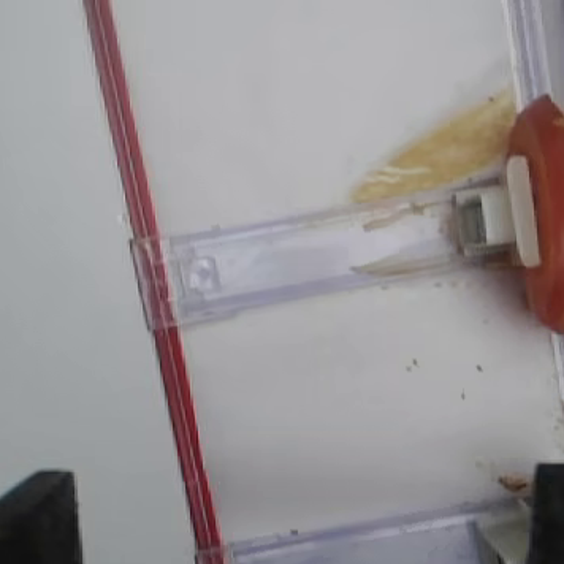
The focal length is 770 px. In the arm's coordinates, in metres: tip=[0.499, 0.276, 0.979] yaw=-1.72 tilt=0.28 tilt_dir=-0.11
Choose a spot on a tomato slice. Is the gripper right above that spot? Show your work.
Tomato slice: pixel (542, 135)
Going straight down, the gripper lands at: (303, 363)
Offset right in the picture: about 0.083 m
Offset up in the picture: about 0.084 m
Picture right, in the arm's axes = (cos(yaw), sin(yaw)) = (cos(-1.72), sin(-1.72)) = (-0.149, -0.989)
Picture up, in the arm's axes = (-sin(yaw), cos(yaw)) = (0.989, -0.149)
Move = offset right * picture right + offset up * picture up = 0.083 * (-0.149, -0.989) + 0.084 * (0.989, -0.149) = (0.071, -0.095) m
Goal = tip + move = (0.499, 0.276) + (0.071, -0.095) = (0.570, 0.181) m
Length of the move = sqrt(0.071^2 + (-0.095)^2) = 0.119 m
Lined up (within 0.02 m)? 0.119 >= 0.02, so no
